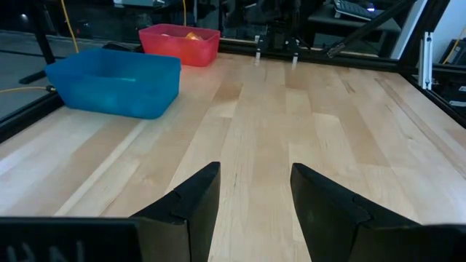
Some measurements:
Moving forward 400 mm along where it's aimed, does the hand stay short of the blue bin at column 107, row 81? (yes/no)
no
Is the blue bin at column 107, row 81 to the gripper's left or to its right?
Left, judging by the image.
